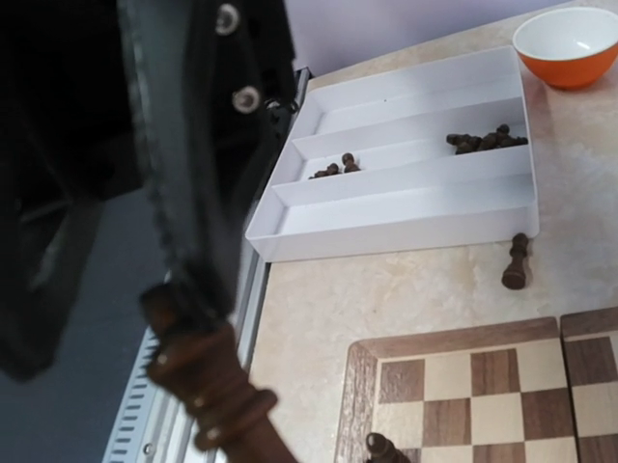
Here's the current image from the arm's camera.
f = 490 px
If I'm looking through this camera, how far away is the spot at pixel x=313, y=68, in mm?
~784 millimeters
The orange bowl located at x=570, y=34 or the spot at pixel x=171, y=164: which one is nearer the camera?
the spot at pixel x=171, y=164
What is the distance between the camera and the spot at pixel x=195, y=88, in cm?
~7.5 centimeters
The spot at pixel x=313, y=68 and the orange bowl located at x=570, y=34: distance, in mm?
~410 millimeters
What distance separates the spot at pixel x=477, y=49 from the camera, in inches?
~24.1 inches
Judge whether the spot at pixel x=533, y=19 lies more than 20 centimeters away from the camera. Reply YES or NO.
YES
